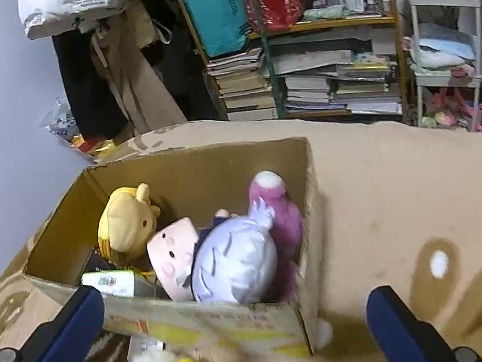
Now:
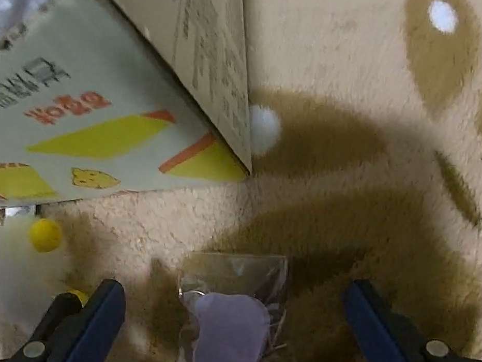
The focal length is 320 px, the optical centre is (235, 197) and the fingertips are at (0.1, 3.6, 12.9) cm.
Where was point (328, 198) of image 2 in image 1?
out of view
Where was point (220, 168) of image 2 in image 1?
[299, 352]
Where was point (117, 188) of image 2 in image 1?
[235, 350]
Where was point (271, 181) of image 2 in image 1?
[323, 360]
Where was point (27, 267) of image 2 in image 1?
out of view
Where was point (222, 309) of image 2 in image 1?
out of view
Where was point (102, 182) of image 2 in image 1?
[230, 346]
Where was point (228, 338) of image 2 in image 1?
out of view
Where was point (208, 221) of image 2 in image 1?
out of view
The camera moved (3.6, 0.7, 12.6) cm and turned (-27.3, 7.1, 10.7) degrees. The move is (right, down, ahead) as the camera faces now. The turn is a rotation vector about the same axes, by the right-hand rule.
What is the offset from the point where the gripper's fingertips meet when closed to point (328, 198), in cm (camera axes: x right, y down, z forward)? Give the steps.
Same point in image 1: out of view, so can't triangulate
Depth ≈ 12.7 cm
Right of the camera = (x - centre x) * depth / focal length = (328 - 235) * 12.7 / 320 = 3.7 cm
Down from the camera = (y - centre y) * depth / focal length = (198 - 197) * 12.7 / 320 = 0.0 cm
From the fingertips = (right, down, depth) - fingertips = (3.7, 0.0, 12.7) - (0.1, 3.6, 12.9) = (3.6, -3.6, -0.2) cm
Would the fingertips close on that exact spot? no
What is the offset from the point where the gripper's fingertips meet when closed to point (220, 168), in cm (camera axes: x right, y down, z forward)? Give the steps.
Same point in image 1: (299, 352)
Lens distortion: too large to triangulate
Depth ≈ 12.2 cm
Right of the camera = (x - centre x) * depth / focal length = (220 - 235) * 12.2 / 320 = -0.6 cm
Down from the camera = (y - centre y) * depth / focal length = (168 - 197) * 12.2 / 320 = -1.1 cm
From the fingertips = (right, down, depth) - fingertips = (-0.6, -1.1, 12.2) - (0.1, 3.6, 12.9) = (-0.7, -4.7, -0.7) cm
Would the fingertips close on that exact spot? no
